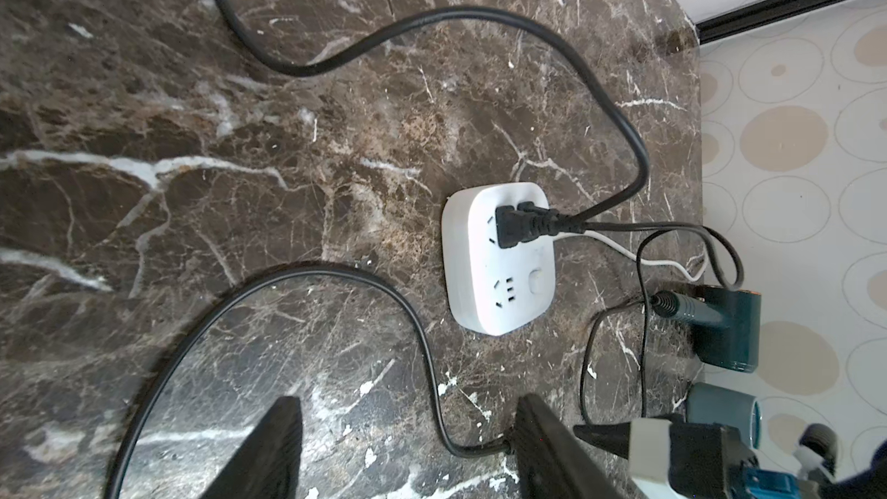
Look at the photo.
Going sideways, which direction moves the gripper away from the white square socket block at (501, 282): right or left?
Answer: left
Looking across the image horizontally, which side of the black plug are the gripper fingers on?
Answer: left
